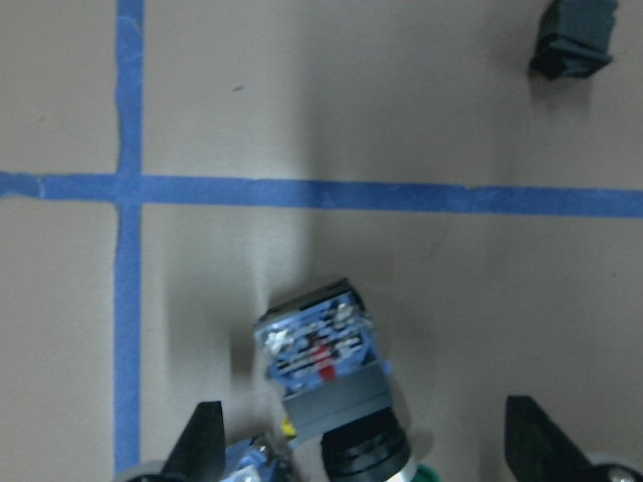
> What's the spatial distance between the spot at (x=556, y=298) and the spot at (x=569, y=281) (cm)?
0.7 cm
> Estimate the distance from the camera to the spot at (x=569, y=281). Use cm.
16.4 cm
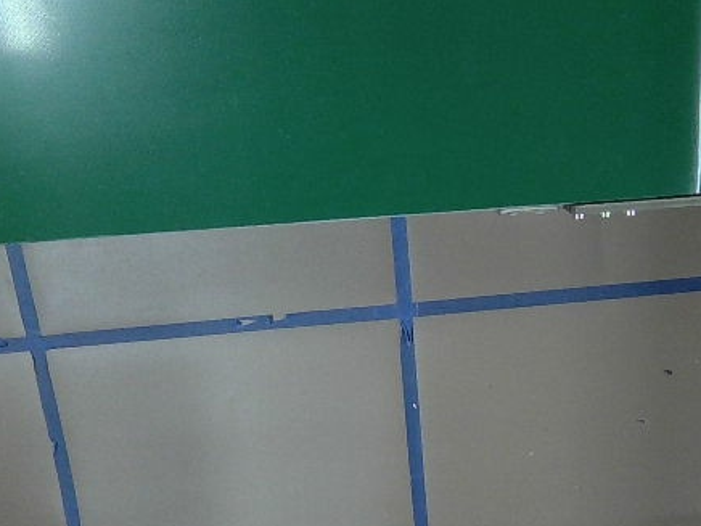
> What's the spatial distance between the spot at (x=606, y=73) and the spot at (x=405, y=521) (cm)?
33.2 cm
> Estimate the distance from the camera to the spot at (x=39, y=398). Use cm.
51.9 cm
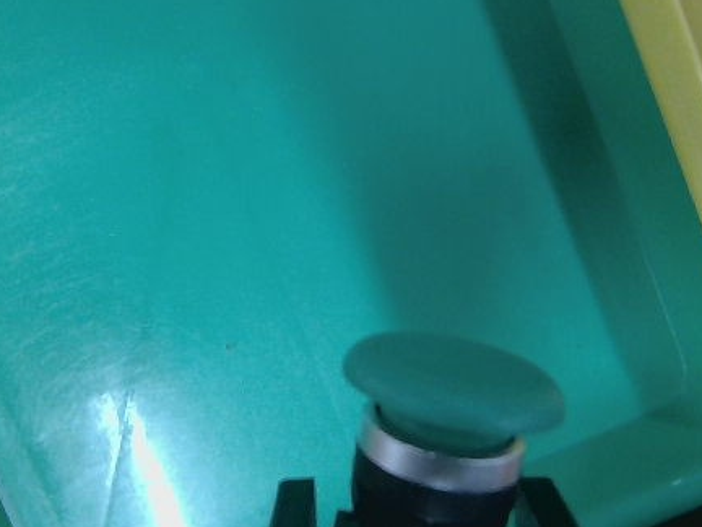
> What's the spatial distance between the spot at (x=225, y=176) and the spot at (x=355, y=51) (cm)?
5.3 cm
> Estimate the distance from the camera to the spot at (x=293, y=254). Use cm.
22.6 cm
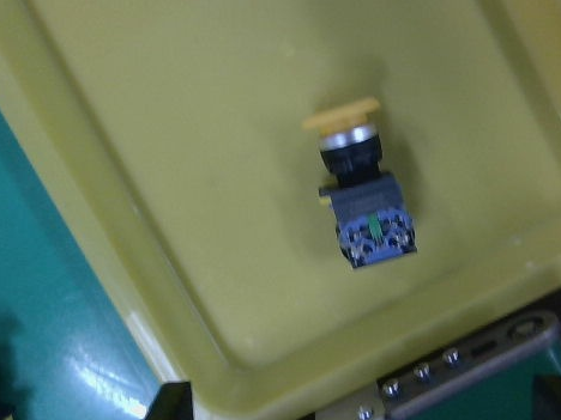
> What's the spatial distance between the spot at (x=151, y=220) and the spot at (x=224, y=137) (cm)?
5.8 cm
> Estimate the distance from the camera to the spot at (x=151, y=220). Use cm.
29.5 cm
